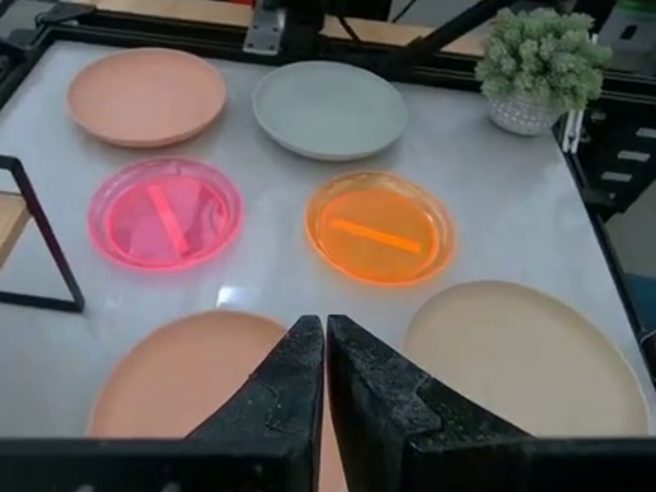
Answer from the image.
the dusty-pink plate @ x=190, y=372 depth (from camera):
39.3 centimetres
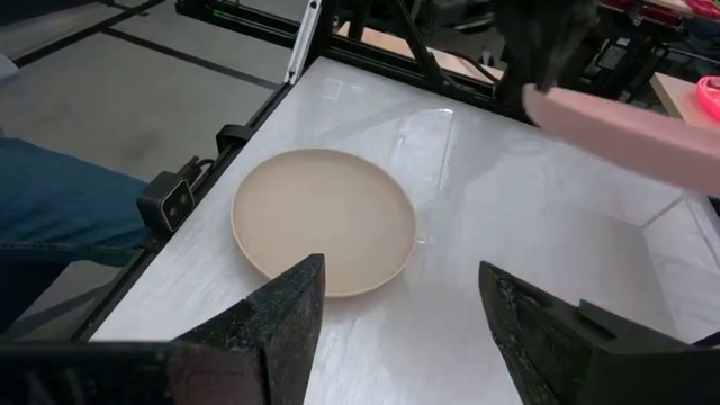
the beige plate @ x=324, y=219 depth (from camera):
40.5 centimetres
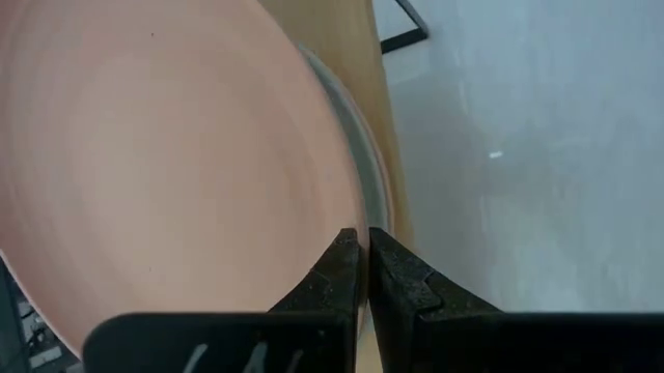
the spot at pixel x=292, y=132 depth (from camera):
11.2 centimetres
